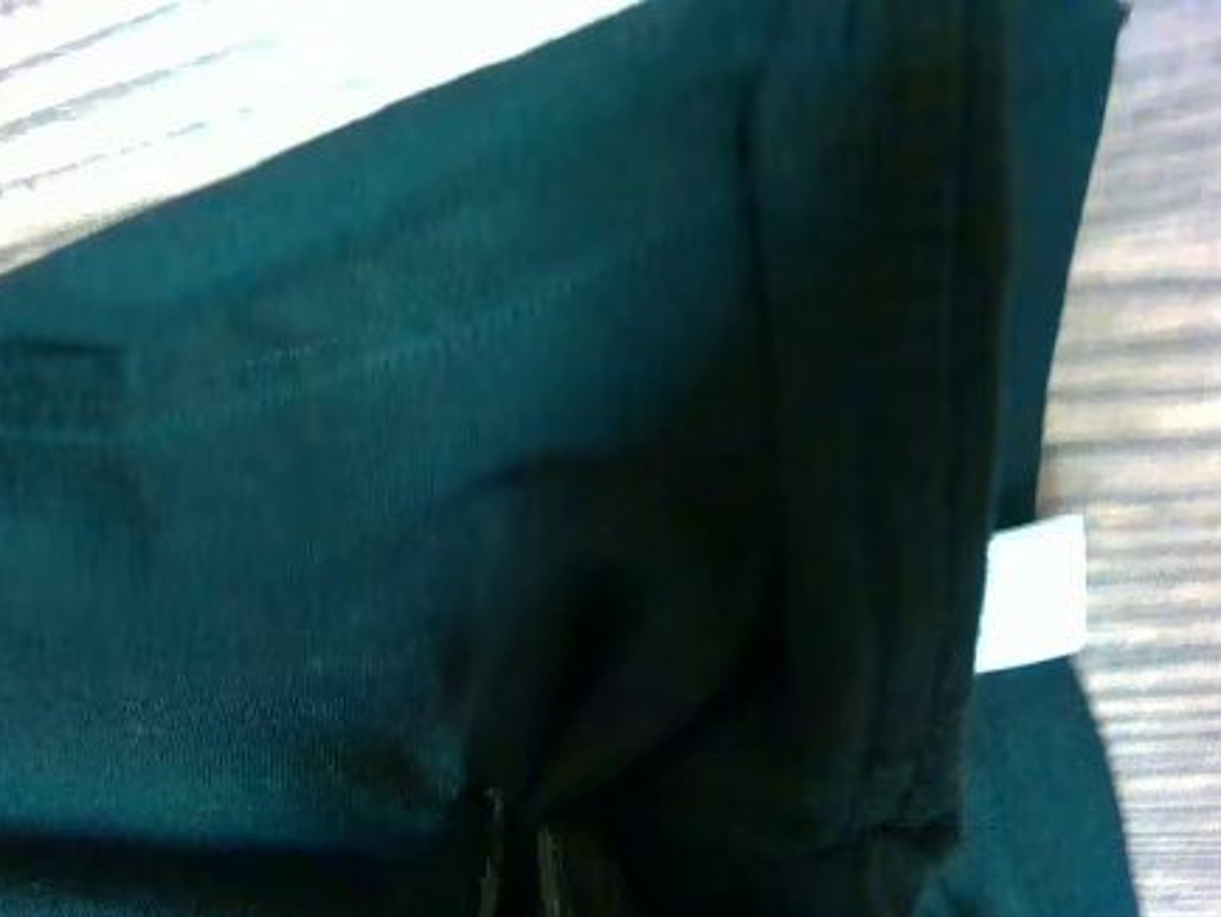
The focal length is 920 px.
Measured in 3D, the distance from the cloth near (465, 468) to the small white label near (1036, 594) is 0.103 meters.
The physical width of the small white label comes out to 0.018 meters.
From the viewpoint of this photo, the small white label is 0.159 meters away.
